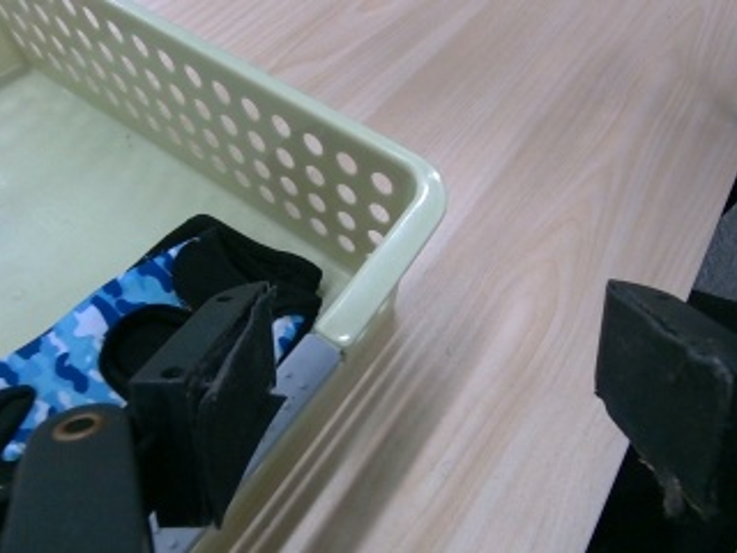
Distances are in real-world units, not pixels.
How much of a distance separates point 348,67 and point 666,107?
0.201 metres

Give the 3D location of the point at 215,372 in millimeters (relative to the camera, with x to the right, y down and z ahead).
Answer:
(-22, 14, 75)

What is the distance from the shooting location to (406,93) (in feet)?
0.986

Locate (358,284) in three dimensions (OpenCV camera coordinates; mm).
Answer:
(-3, 2, 136)

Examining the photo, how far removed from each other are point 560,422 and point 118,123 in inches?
10.67

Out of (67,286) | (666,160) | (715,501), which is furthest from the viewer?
(666,160)

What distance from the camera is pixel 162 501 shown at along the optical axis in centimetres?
6.9

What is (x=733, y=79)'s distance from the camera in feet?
1.037

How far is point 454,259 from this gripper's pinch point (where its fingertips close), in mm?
131

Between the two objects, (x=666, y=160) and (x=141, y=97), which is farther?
(x=666, y=160)

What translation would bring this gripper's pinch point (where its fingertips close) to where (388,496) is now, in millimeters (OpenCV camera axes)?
(-9, 74, 73)

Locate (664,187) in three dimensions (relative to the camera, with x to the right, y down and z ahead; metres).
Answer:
(0.165, -0.049, 0.267)

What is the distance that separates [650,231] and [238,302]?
0.774 feet

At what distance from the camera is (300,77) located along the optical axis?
12.04 inches

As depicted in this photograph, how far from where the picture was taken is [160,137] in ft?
0.855

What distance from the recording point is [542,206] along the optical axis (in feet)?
0.847

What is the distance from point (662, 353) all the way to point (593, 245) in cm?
18.9

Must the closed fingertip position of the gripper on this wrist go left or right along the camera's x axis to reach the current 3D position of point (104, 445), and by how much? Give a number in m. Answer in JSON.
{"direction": "left", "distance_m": 0.048}

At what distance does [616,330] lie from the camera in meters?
0.086

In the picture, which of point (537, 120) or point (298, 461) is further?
point (537, 120)

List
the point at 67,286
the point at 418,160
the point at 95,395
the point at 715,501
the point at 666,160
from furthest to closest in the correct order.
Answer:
the point at 666,160 > the point at 67,286 > the point at 95,395 > the point at 418,160 > the point at 715,501

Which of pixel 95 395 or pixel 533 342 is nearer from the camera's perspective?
pixel 95 395

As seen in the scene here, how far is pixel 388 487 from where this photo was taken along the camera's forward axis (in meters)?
0.187

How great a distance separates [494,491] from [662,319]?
134 millimetres

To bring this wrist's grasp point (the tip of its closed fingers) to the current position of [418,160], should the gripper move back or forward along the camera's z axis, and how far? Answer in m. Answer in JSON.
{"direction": "forward", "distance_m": 0.046}

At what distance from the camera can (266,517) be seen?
0.182 m
